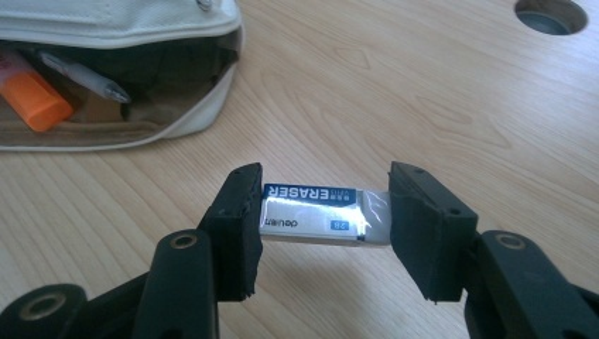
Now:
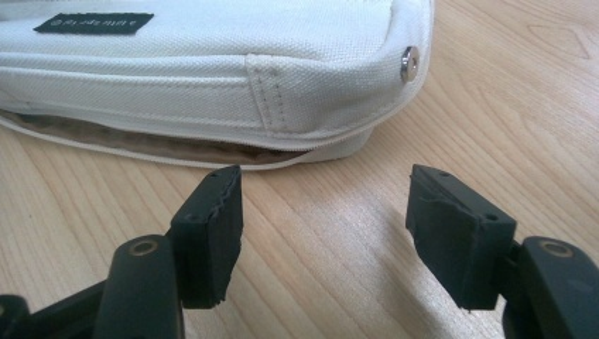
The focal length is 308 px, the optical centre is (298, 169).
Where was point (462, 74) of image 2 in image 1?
[286, 84]
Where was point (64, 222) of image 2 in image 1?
out of view
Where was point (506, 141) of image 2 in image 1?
[308, 128]
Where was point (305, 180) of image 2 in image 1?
[168, 166]
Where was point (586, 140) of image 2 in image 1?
[358, 122]
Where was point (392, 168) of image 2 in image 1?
[228, 152]
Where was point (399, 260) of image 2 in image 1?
hidden
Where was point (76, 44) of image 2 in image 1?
out of view
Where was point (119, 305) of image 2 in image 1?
on the gripper
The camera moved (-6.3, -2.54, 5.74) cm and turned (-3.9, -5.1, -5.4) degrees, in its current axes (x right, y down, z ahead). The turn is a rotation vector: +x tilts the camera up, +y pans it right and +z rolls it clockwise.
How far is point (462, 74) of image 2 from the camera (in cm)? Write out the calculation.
Same point in image 1: (286, 84)
Lens distortion: small
Corrected for the turn = (286, 84) rotated by (3.9, 5.1, 5.4) degrees = (323, 61)
Shift in x = 323 - 462 = -139 px
Pixels from centre = 323 - 298 = 25 px
Depth = (focal length * move right - pixels from centre * move ahead) / shift = (308 * (-6.3) - 25 * 5.74) / (-139) = (-1940.4 - 143.5) / (-139) = -2083.9 / (-139) = 15.0 cm
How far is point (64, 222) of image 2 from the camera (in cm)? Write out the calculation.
Same point in image 1: out of view, so can't triangulate
Depth by eye: about 13.1 cm
